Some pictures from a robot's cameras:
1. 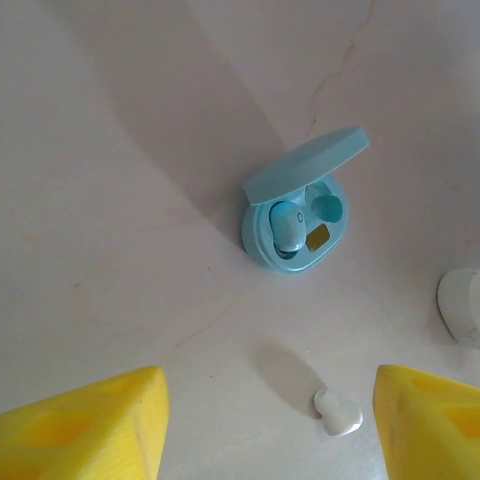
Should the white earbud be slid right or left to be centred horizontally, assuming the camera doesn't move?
left

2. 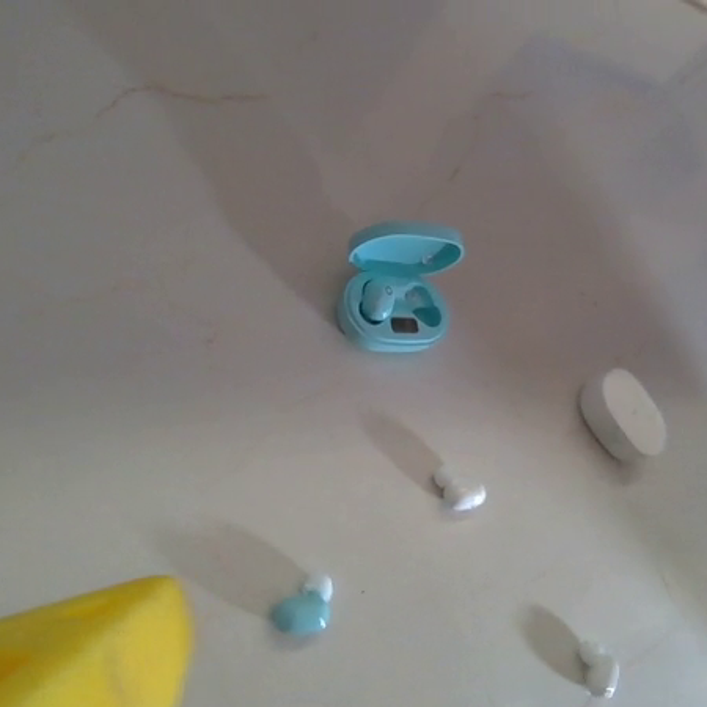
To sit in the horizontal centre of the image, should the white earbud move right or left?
left

